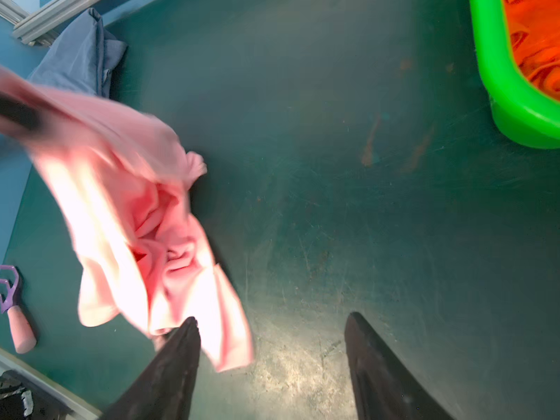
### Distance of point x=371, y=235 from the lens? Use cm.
24.3

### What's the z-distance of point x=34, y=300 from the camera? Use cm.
43.7

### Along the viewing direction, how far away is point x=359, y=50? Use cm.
28.4

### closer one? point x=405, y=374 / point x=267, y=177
point x=405, y=374

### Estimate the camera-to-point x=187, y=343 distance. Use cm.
8.2

